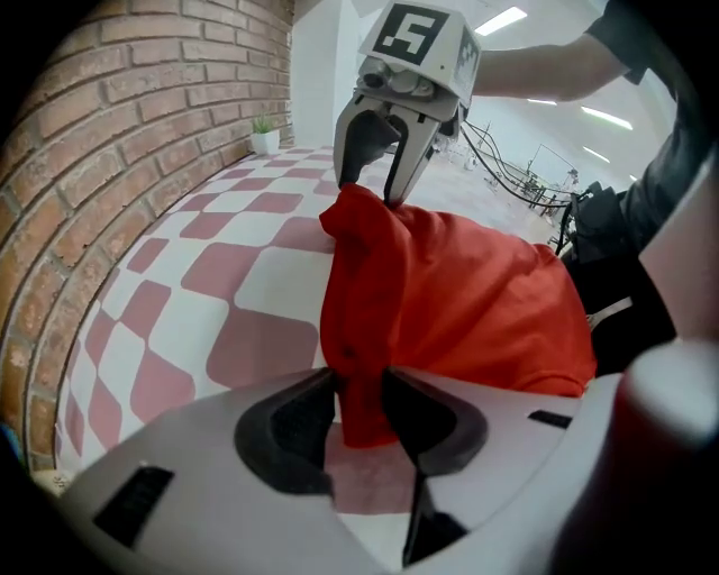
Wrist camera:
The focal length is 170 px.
Prompt: Give the depth of the point at x=408, y=221 relative to the camera. Report lengths in cm. Roughly is fine.
Response: 15 cm

Prompt: What depth would a depth sensor at the camera report for the point at x=326, y=204 in cm? Roughly is fine.
Response: 24 cm

Prompt: If I drew a straight line from the point at x=326, y=204 to the point at x=367, y=313, how long would it be in cm? Roughly is fine.
Response: 20 cm

Prompt: Which is the more faraway one, the point at x=228, y=276 or the point at x=367, y=313?
Response: The point at x=228, y=276

Prompt: How far does the point at x=233, y=262 sit from the point at x=509, y=329 in cm? Roughly is fine.
Response: 28 cm

Prompt: Which one is closer to the lens, the point at x=233, y=262 or the point at x=366, y=332, in this image?
Response: The point at x=366, y=332

